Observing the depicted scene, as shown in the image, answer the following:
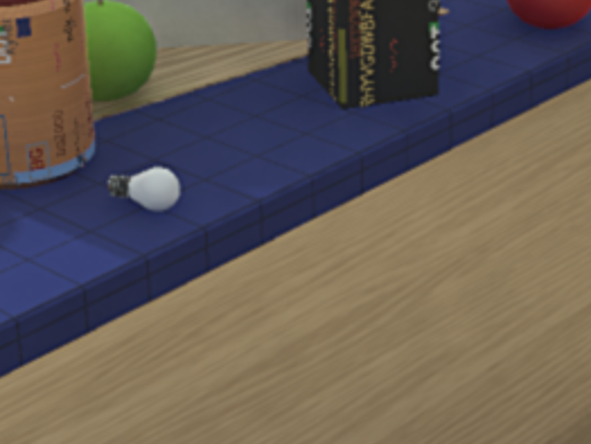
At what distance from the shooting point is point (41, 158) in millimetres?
944

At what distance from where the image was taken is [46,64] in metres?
0.923

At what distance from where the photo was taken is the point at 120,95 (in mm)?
1052

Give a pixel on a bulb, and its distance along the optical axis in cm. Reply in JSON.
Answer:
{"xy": [147, 188], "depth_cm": 91.4}

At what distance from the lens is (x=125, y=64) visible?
3.393 feet

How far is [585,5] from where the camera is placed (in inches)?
45.03
